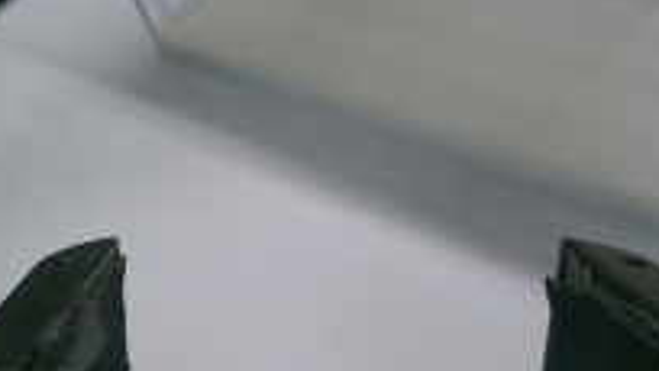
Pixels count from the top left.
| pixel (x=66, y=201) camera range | 407 mm |
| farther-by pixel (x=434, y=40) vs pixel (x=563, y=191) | 75 mm |
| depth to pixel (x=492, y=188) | 338 mm |
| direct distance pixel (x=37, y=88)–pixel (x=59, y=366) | 465 mm |
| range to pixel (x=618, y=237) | 306 mm |
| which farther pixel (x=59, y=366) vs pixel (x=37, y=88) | Pixel (x=37, y=88) |
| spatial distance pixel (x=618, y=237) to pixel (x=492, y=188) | 60 mm |
